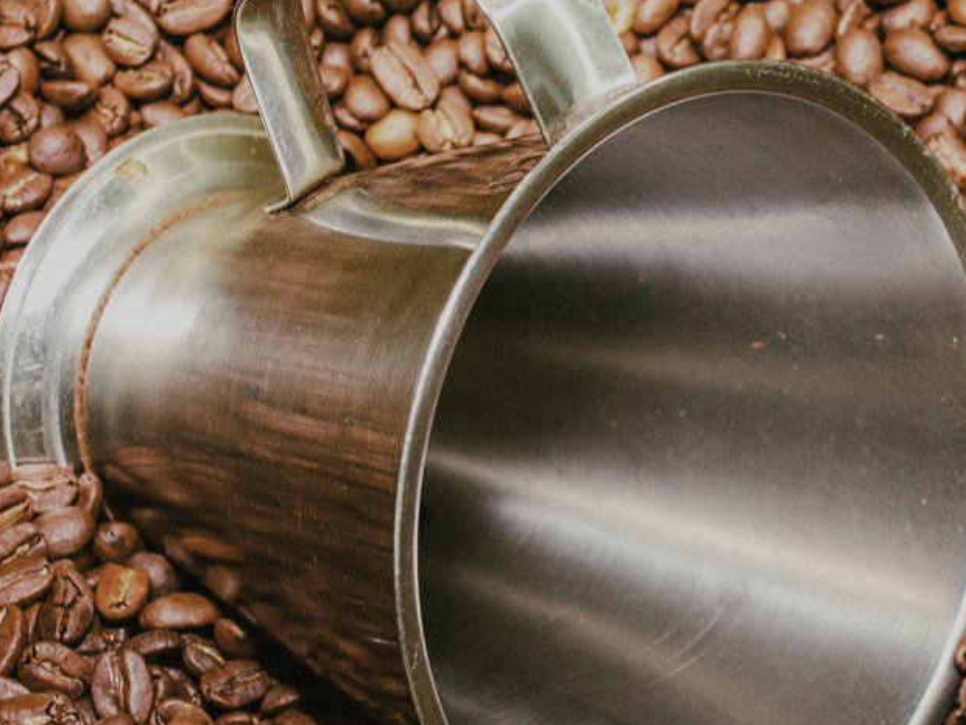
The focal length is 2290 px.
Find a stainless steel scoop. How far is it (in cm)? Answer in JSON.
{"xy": [555, 427], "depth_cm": 35.5}
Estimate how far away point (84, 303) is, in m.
0.354
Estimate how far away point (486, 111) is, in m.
0.382
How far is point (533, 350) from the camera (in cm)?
35.5
